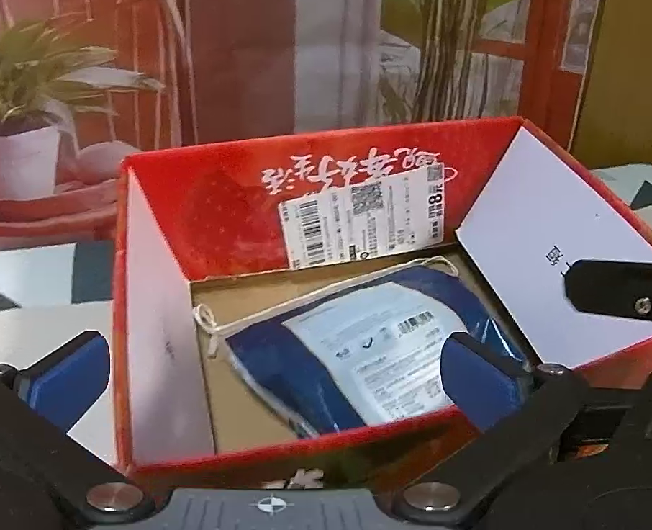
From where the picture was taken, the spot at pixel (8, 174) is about 0.505 meters away.
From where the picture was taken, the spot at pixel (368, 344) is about 0.337 meters away.
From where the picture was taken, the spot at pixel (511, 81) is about 0.591 meters away.
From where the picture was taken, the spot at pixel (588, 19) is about 0.556 meters away.
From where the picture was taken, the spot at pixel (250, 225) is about 0.373 meters away.
